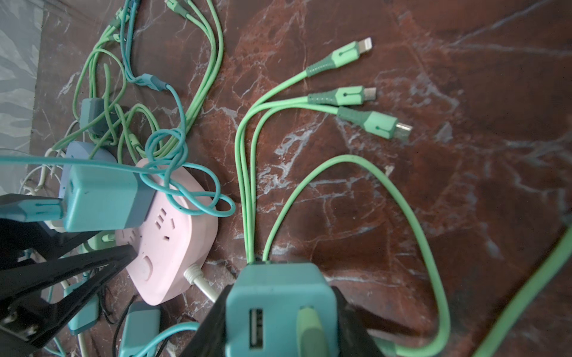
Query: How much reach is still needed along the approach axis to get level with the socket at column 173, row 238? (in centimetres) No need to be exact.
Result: It's 6 cm.
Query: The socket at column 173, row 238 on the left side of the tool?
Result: Yep.
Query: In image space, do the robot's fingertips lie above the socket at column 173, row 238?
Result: Nope.
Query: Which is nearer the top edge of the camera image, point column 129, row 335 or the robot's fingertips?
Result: The robot's fingertips are closer to the top edge than point column 129, row 335.
